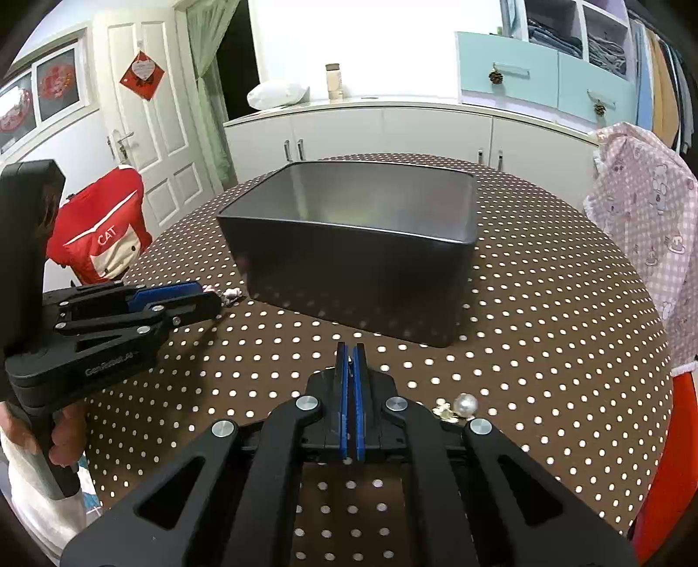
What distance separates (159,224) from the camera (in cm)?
149.6

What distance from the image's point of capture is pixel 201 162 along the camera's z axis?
1.800m

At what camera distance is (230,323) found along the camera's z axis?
0.166m

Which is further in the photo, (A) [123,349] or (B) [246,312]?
(B) [246,312]

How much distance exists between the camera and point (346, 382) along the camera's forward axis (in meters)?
0.092

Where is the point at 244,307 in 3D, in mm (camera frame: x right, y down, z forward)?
(-71, 16, 176)

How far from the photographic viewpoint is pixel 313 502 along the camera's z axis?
8.6 centimetres

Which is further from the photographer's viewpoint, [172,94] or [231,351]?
[172,94]

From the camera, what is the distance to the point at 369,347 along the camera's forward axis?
144 mm

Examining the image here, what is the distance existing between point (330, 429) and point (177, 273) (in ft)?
0.729

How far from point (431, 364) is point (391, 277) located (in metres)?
0.052

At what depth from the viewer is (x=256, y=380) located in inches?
5.27

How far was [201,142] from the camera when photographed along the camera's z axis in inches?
68.79

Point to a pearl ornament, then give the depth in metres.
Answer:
(465,404), 0.104 metres

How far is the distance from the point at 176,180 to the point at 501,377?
2141 millimetres

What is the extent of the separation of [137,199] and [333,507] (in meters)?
1.020

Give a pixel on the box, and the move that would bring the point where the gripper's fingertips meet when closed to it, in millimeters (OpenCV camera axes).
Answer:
(349,283), offset (0, -37, 3)

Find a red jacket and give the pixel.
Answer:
(100, 231)

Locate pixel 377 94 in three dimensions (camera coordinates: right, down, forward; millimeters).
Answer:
(147, -953, 1103)

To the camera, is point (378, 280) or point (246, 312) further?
point (246, 312)
